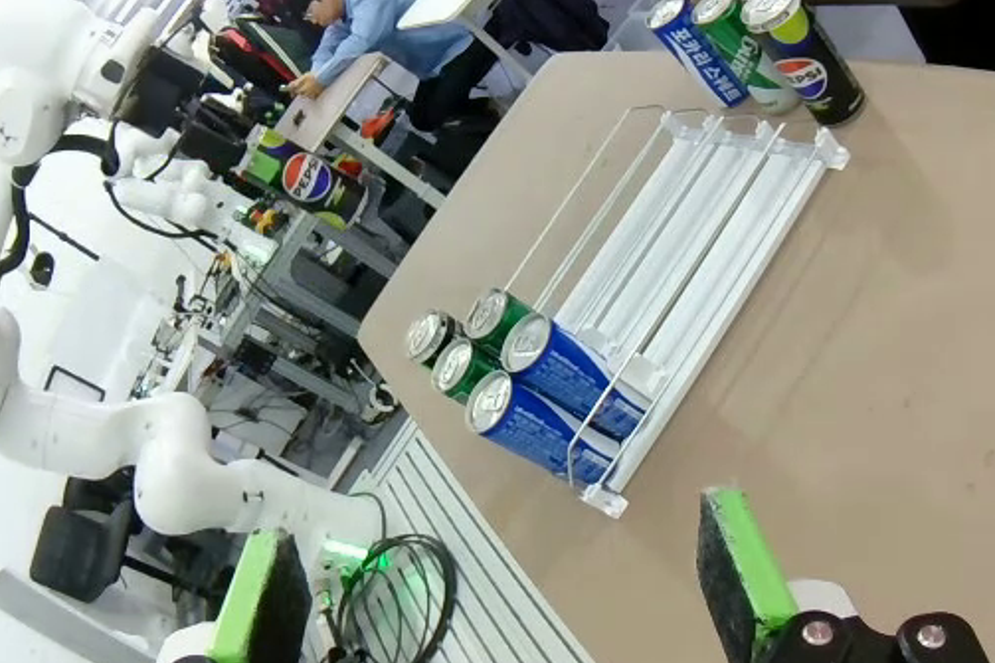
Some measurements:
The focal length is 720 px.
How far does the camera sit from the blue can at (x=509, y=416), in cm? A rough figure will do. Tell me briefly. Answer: It's roughly 53 cm from the lens.
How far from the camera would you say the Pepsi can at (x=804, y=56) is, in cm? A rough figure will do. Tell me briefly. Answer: The depth is 56 cm.
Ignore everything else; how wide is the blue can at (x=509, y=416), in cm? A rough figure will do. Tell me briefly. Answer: The blue can at (x=509, y=416): about 5 cm.
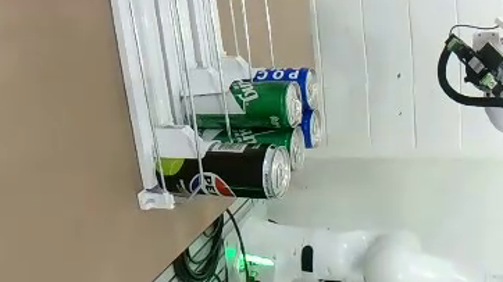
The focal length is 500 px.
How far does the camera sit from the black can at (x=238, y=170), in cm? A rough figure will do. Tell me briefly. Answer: It's roughly 49 cm from the lens.
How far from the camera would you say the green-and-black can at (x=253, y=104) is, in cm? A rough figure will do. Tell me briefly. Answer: The depth is 54 cm.
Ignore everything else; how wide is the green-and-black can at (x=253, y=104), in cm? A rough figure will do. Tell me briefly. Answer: The green-and-black can at (x=253, y=104): about 5 cm.
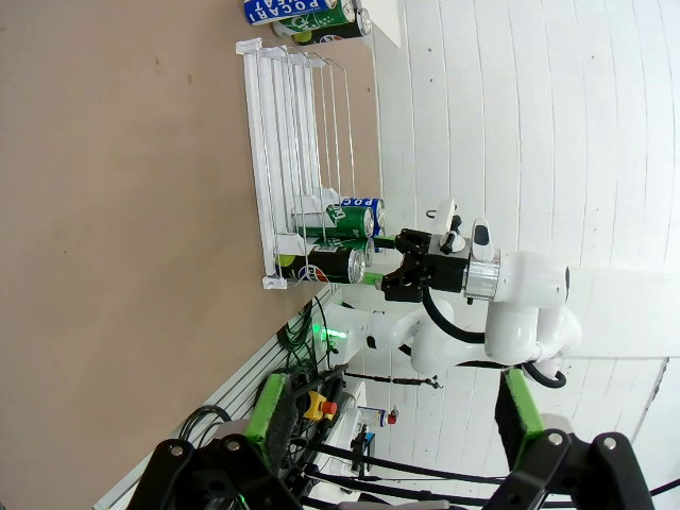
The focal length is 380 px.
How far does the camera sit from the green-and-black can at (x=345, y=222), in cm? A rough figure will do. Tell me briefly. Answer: It's roughly 62 cm from the lens.
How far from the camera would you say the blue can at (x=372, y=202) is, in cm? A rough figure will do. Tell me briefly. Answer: The depth is 68 cm.
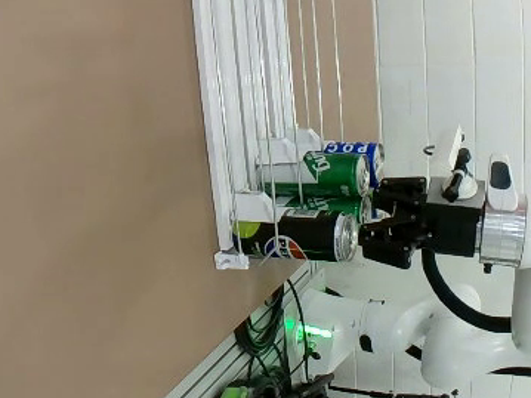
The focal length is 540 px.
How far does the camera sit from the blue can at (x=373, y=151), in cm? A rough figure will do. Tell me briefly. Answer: It's roughly 67 cm from the lens.
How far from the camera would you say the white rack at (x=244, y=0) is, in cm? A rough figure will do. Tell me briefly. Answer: The depth is 60 cm.
